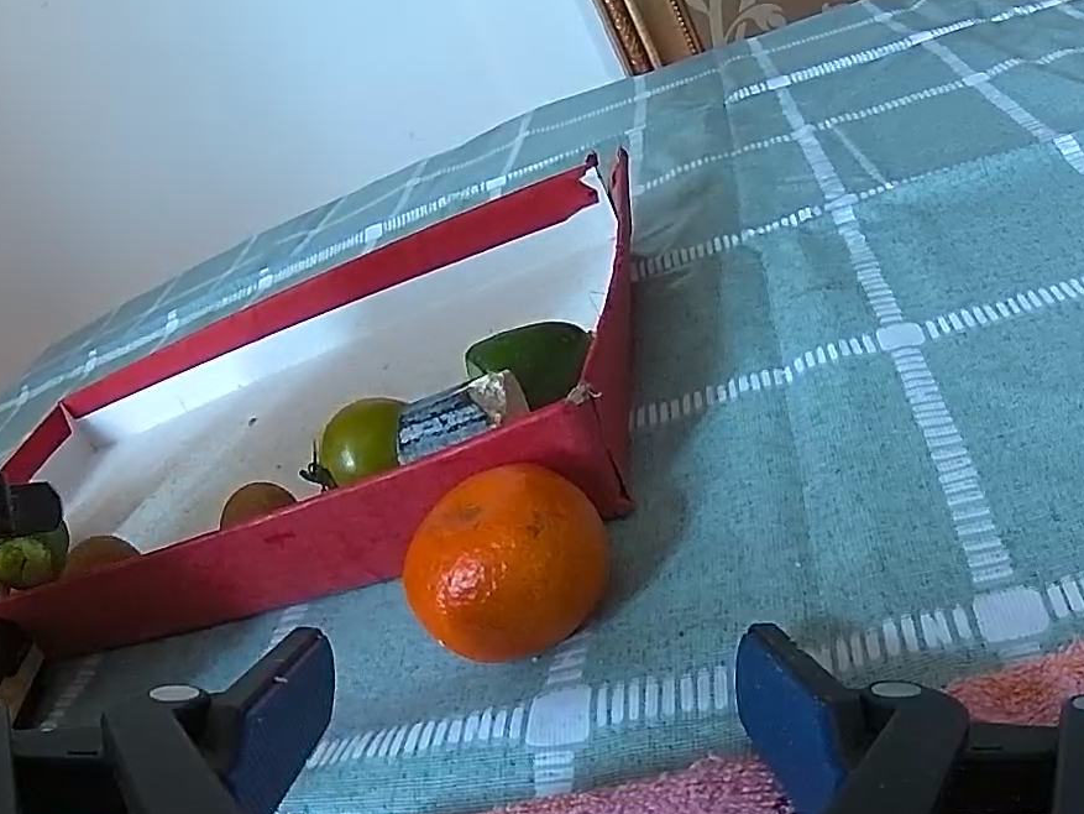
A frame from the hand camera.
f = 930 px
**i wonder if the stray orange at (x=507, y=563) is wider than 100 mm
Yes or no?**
no

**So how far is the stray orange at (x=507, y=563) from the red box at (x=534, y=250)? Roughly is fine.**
225 mm

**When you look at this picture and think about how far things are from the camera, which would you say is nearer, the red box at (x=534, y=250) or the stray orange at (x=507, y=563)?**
the stray orange

